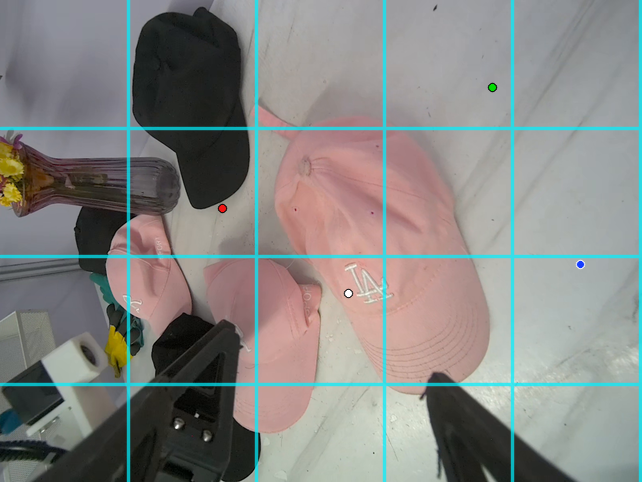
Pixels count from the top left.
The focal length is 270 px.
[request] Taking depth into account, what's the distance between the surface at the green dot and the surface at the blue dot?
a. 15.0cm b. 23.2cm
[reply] a
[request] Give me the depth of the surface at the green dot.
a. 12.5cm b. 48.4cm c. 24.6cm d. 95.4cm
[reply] c
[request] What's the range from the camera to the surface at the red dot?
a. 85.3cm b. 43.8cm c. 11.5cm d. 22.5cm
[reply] b
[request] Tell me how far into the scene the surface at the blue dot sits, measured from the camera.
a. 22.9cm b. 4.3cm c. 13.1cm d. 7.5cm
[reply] a
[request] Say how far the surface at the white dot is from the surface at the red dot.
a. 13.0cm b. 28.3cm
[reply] b
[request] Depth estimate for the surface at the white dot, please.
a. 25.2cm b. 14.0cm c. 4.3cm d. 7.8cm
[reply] a
